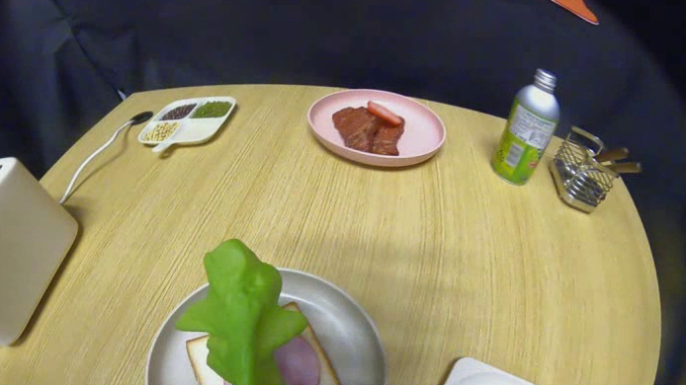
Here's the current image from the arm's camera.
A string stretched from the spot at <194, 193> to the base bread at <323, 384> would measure 31 cm.
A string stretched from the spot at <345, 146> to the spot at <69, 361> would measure 45 cm.
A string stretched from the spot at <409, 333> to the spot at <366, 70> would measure 56 cm.
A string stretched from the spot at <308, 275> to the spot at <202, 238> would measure 14 cm.
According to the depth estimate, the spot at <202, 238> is 33 cm from the camera.
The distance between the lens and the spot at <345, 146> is 44 cm.
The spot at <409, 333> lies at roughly 26 cm from the camera.
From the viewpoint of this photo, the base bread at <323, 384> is 20 cm away.
